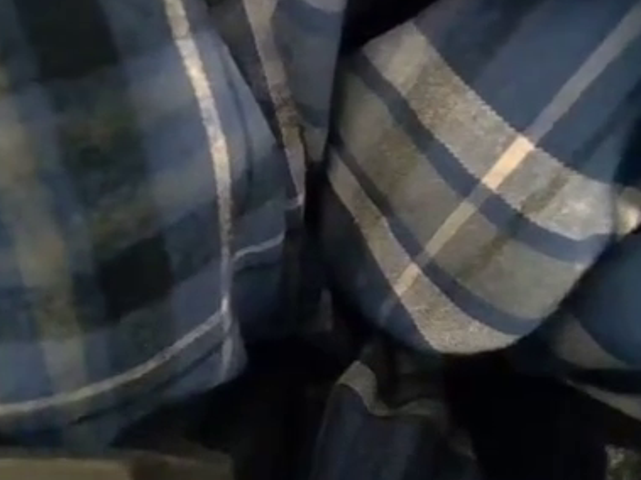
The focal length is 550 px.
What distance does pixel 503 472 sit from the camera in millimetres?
70

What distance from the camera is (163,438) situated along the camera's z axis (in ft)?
0.205

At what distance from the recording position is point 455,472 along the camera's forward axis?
86 mm

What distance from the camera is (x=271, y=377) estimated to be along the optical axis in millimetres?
82

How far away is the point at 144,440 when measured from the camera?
6.3cm
